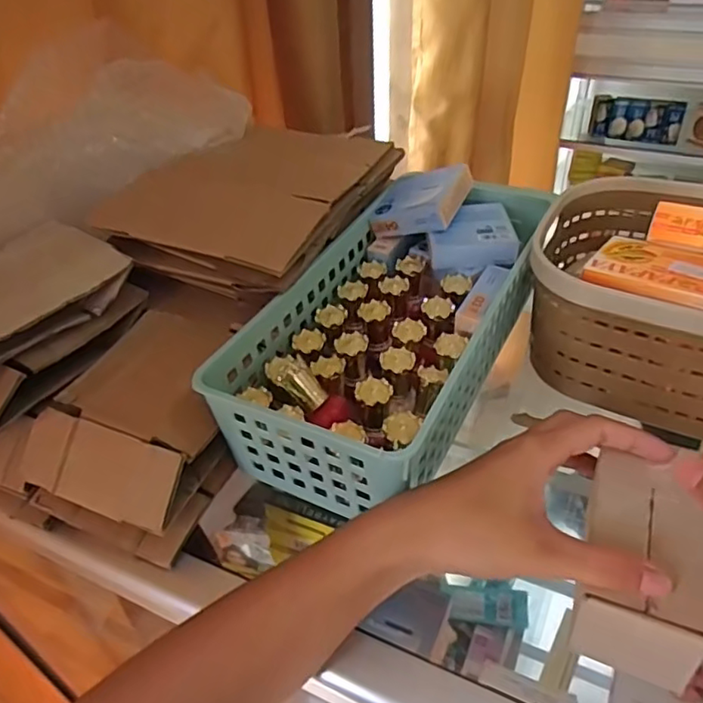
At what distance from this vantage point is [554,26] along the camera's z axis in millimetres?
1234

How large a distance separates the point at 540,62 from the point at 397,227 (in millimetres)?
1010

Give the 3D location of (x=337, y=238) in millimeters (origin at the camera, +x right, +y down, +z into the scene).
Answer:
(-10, -84, 442)

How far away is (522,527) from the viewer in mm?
272

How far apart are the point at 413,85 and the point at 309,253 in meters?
0.696

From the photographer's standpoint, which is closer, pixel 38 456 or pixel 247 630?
pixel 247 630

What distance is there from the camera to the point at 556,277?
1.217 feet

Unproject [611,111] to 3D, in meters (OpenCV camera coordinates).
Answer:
(0.685, -0.631, 1.568)

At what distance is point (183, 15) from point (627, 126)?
1334mm

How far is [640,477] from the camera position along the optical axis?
0.307 meters

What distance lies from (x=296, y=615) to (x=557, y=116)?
1.418 meters

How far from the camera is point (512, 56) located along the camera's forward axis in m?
1.088

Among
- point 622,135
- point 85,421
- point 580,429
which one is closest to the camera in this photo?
point 580,429

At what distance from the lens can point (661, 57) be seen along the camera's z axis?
1.541m

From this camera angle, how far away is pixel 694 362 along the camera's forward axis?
34.6 cm

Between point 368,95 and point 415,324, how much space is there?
486mm

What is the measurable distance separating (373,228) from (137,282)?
0.182 meters

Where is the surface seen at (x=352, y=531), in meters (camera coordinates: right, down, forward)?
(0.001, 0.086, 0.285)

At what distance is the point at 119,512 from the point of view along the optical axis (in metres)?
0.341

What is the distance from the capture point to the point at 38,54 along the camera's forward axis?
0.507 meters

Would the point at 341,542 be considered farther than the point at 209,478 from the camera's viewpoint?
No

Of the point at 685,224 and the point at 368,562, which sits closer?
the point at 368,562

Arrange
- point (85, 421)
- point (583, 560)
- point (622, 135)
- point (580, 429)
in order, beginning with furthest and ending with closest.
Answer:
1. point (622, 135)
2. point (85, 421)
3. point (580, 429)
4. point (583, 560)
